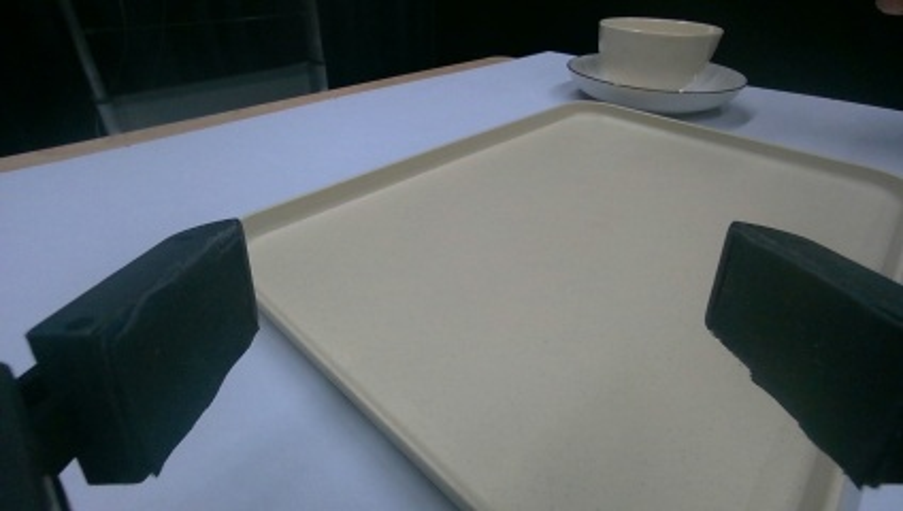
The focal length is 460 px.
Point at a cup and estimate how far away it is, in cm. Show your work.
Location: (657, 52)
Opposite edges: (599, 48), (710, 59)
Apparent size = √((710 - 599)² + (59 - 48)²) = 112 px
Physical size ≈ 11.2 cm
Depth = focal length · physical size / apparent size = 460 · 11.2 / 112 = 46.0 cm
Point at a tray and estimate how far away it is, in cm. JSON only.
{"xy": [484, 279], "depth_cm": 23.4}
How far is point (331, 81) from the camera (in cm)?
160.5
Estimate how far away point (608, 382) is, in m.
0.182
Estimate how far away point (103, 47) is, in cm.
131.3
